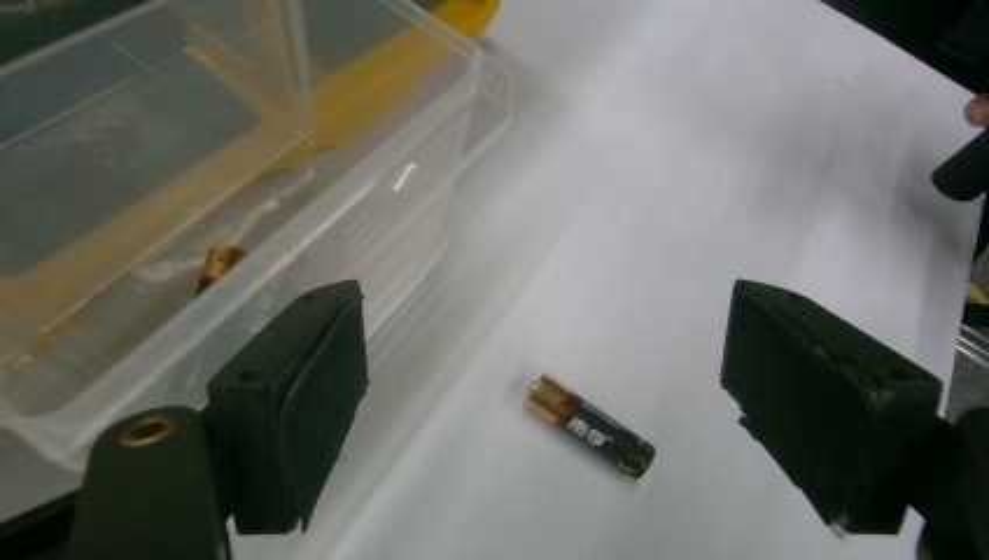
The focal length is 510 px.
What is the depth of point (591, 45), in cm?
30.4
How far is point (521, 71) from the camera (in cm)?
28.1
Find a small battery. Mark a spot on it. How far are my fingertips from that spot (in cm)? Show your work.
Where the fingertips would meet: pixel (537, 313), depth: about 11.4 cm
Small battery: pixel (560, 407), depth: about 18.4 cm
Ahead = object depth - fingertip depth = 18.4 - 11.4 = 7.0 cm
Right of the fingertips: about 1.4 cm
Down from the fingertips: about 3.9 cm
Straight-line distance = sqrt(ahead^2 + right^2 + down^2) = sqrt(7.0^2 + 1.4^2 + 3.9^2) = 8.1 cm
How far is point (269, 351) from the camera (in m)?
0.070
